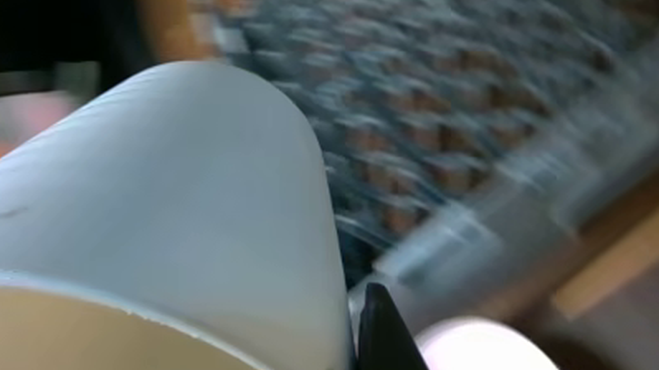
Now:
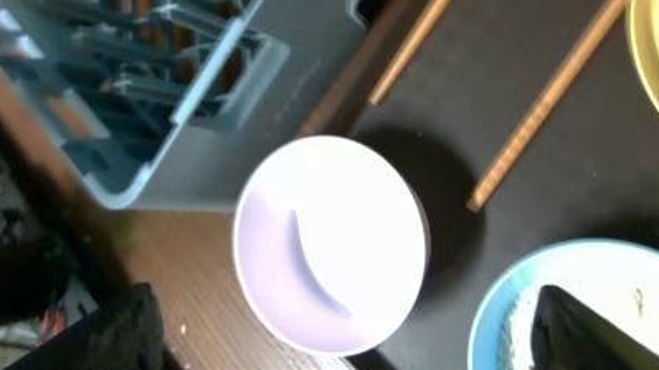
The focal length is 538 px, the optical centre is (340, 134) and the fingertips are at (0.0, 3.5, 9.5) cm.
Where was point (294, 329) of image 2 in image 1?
out of view
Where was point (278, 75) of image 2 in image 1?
[481, 262]
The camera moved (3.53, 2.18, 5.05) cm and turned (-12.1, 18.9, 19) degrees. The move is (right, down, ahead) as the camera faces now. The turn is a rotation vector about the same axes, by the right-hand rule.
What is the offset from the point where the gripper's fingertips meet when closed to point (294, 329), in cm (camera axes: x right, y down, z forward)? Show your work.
In image 1: out of view, so can't triangulate
Depth ≈ 31.1 cm
Right of the camera = (x − centre x) × depth / focal length = (294 − 340) × 31.1 / 538 = -2.7 cm
Down from the camera = (y − centre y) × depth / focal length = (329 − 134) × 31.1 / 538 = 11.3 cm
From the fingertips = (right, down, depth) − fingertips = (-2.7, 11.3, 31.1) − (0.0, 3.5, 9.5) = (-2.7, 7.8, 21.6) cm
Between the fingers? no
